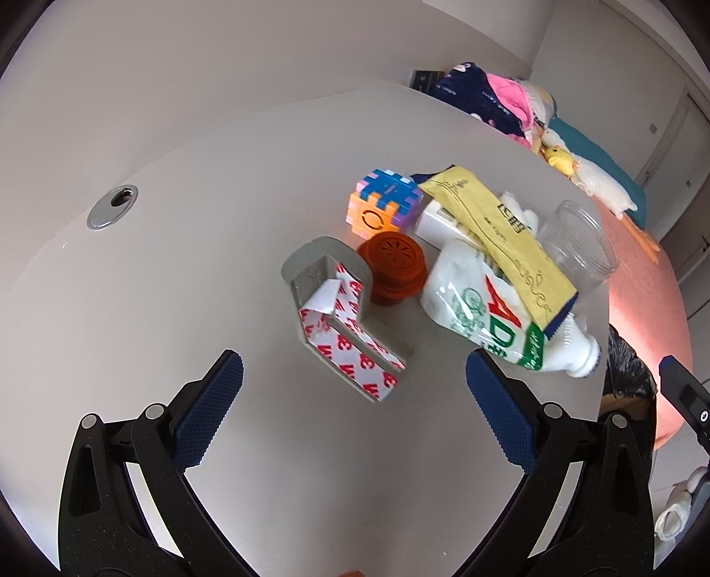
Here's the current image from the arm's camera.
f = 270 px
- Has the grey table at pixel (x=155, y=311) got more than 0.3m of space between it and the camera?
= no
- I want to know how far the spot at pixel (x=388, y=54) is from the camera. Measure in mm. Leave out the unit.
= 386
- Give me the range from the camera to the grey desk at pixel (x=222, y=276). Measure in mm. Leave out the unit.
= 162
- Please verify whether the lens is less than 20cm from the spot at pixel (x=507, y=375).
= yes
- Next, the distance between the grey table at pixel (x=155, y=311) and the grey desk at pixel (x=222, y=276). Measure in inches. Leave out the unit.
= 2.0
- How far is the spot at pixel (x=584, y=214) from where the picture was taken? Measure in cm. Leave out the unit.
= 19.5
